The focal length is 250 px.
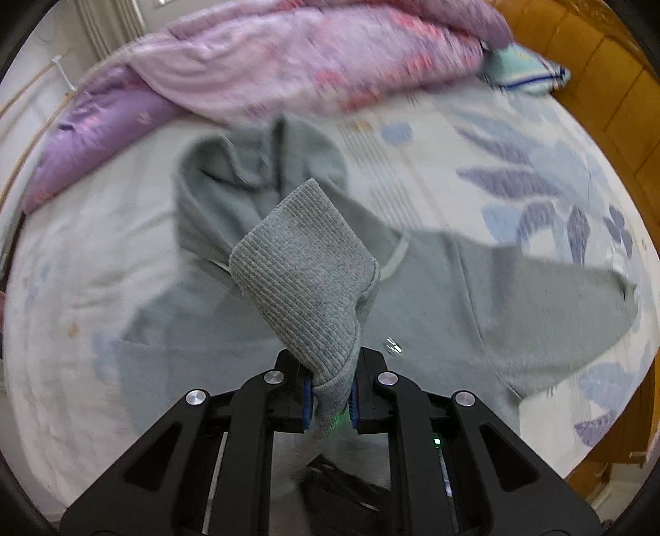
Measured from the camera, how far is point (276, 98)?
383 mm

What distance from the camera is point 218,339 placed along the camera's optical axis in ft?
0.81

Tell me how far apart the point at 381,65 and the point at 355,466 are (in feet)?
2.03

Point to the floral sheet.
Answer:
(516,136)

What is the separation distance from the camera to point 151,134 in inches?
16.64

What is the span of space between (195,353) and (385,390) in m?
0.24

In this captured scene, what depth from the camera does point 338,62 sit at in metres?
0.37

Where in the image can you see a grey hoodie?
(432, 296)

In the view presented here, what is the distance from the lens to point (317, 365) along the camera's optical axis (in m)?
0.08

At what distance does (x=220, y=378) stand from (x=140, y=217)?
29.7cm

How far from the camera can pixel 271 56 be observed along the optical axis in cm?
36.2

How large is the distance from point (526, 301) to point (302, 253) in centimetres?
24.0

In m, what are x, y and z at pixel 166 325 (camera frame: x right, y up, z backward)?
(-0.198, -0.072, -0.255)

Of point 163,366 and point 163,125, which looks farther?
point 163,125

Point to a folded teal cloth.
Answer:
(524, 74)

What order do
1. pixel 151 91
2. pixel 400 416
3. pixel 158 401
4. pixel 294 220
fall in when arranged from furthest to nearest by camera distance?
pixel 151 91, pixel 158 401, pixel 294 220, pixel 400 416

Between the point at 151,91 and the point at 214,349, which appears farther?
the point at 151,91

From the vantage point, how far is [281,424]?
0.07 meters

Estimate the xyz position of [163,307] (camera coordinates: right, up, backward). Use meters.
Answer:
(-0.210, -0.053, -0.265)

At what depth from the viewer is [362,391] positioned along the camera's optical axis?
78 mm
